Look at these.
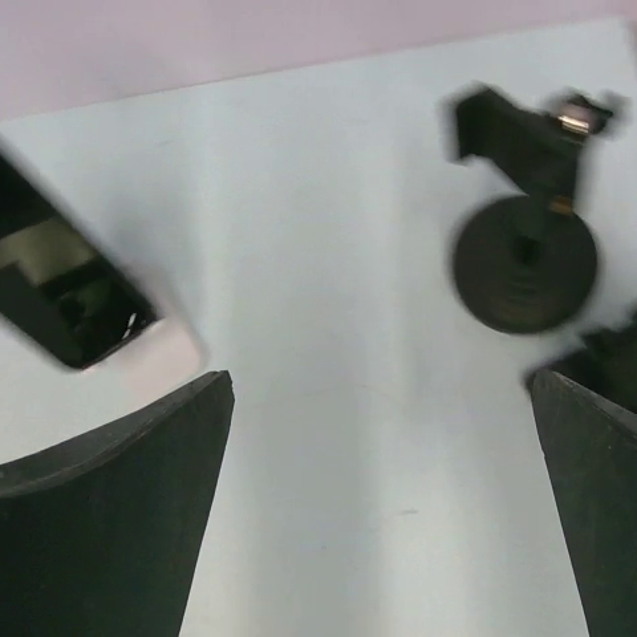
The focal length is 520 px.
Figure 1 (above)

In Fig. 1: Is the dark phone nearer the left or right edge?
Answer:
left
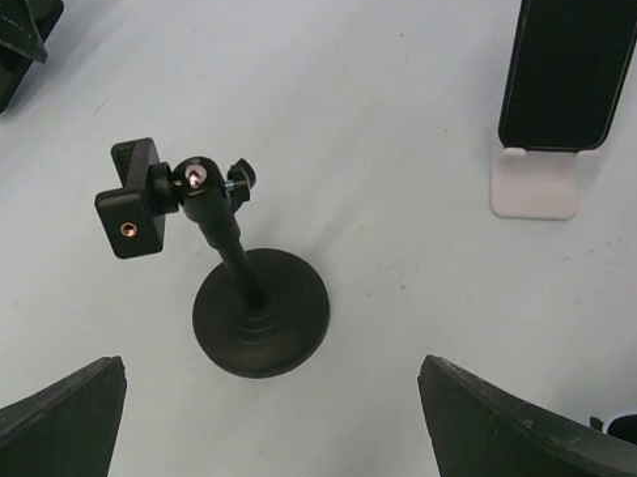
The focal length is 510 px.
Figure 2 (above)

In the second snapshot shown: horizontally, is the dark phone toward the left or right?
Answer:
right
